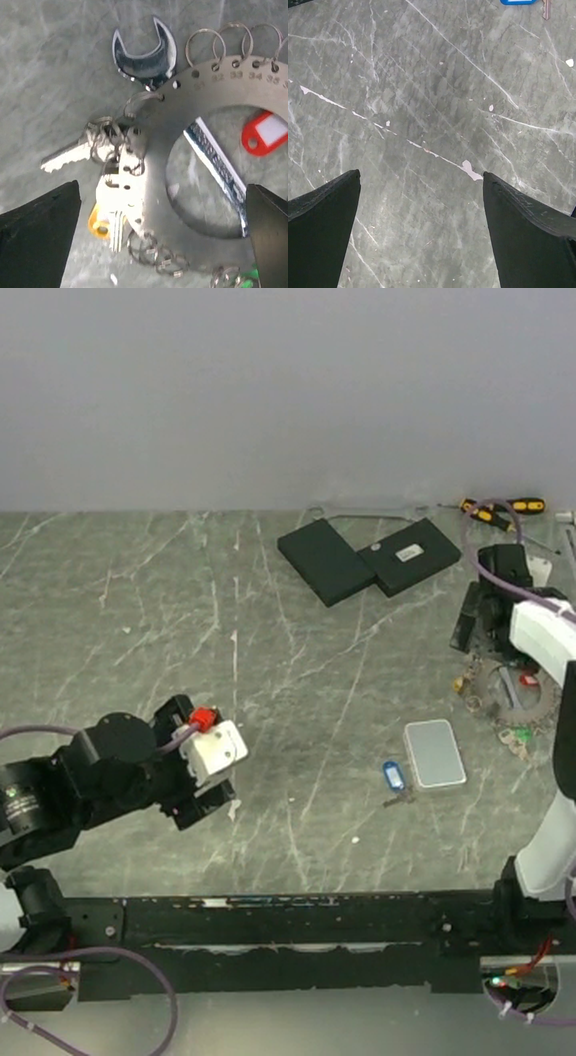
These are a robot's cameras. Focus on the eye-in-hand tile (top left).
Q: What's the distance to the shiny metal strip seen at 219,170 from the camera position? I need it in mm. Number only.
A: 199
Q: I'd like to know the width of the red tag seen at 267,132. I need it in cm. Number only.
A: 2.8
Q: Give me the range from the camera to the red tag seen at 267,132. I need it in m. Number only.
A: 0.191
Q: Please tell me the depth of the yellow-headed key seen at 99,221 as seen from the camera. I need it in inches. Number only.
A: 7.9
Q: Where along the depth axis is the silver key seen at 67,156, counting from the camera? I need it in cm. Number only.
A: 18.8
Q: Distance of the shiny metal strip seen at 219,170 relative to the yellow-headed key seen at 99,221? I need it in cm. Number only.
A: 8.2
